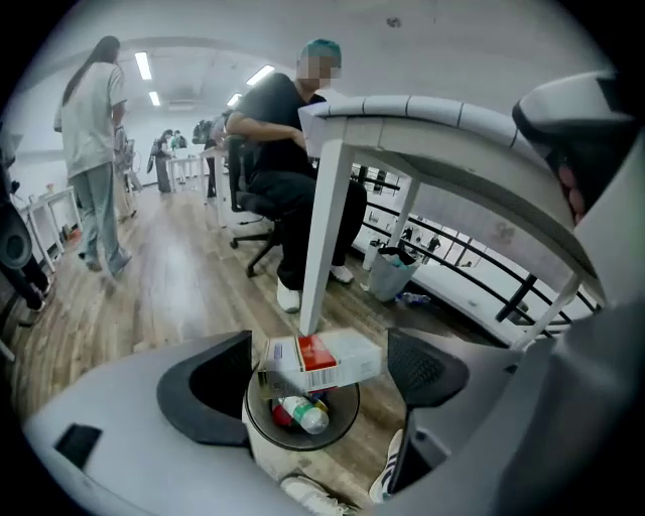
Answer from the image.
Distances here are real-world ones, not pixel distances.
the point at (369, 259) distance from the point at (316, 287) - 28in
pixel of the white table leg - (320, 243)
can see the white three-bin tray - no
